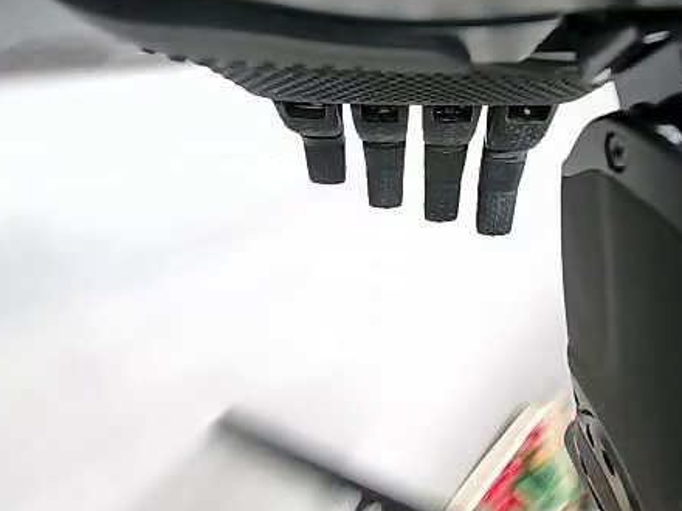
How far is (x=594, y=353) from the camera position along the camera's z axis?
0.257 feet

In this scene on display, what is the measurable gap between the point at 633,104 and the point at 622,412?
0.05m

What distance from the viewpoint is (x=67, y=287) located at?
2.027ft

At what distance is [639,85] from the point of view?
5.7 centimetres

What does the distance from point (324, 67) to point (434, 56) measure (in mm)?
17

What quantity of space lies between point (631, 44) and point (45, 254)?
66.4 centimetres

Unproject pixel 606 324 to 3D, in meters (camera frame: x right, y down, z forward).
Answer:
(0.043, 0.011, 0.071)

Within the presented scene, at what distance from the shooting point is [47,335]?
60.3cm

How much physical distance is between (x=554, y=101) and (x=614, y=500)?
7.7 cm

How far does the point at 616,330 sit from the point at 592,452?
3.7 cm

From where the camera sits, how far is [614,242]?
2.56 inches

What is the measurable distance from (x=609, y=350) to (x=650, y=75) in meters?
0.04

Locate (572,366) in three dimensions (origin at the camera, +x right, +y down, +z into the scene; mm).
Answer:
(48, 23, 93)

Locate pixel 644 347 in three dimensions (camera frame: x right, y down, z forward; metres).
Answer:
(0.044, 0.014, 0.064)

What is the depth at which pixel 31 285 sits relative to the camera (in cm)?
59.3

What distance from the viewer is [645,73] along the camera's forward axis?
5.5 cm

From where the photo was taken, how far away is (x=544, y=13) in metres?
0.05

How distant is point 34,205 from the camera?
0.59 metres
